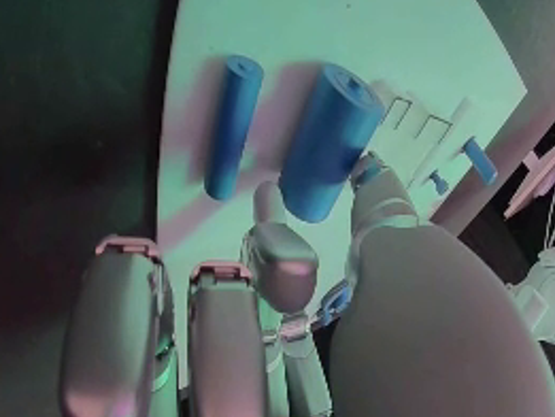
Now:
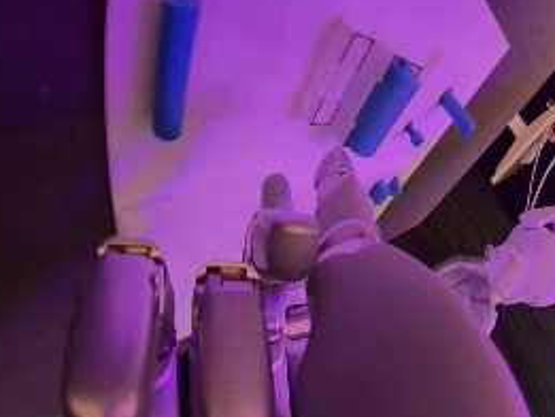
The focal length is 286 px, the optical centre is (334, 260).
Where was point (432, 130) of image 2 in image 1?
[454, 175]
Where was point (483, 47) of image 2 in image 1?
[504, 94]
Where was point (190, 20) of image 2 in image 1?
[251, 88]
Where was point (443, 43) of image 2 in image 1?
[469, 96]
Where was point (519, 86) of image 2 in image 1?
[535, 124]
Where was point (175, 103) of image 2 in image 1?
[231, 165]
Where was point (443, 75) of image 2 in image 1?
[467, 125]
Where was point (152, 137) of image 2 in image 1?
[204, 197]
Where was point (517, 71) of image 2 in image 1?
[533, 111]
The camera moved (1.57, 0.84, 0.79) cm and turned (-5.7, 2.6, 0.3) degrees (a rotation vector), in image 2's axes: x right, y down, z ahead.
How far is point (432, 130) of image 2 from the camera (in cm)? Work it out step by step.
Match in image 1: (454, 175)
Lens distortion: too large to triangulate
Estimated depth ≈ 32.0 cm
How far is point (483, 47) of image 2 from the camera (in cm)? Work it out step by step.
Match in image 1: (504, 94)
Lens distortion: too large to triangulate
Estimated depth ≈ 23.9 cm
